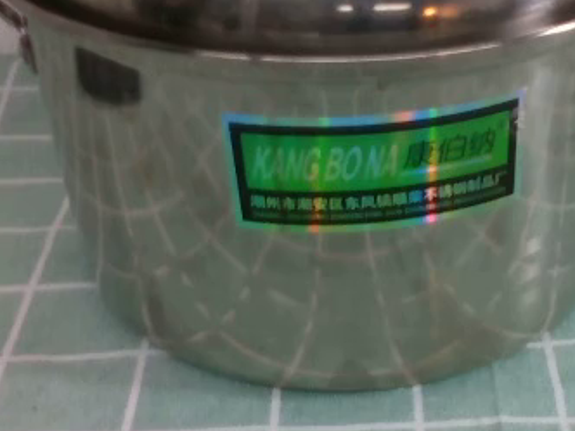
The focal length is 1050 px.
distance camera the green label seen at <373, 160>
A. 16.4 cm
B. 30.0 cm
B. 30.0 cm
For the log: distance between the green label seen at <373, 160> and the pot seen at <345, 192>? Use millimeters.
14 mm.
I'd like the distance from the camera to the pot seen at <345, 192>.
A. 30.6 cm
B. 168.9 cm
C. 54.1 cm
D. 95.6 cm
A. 30.6 cm
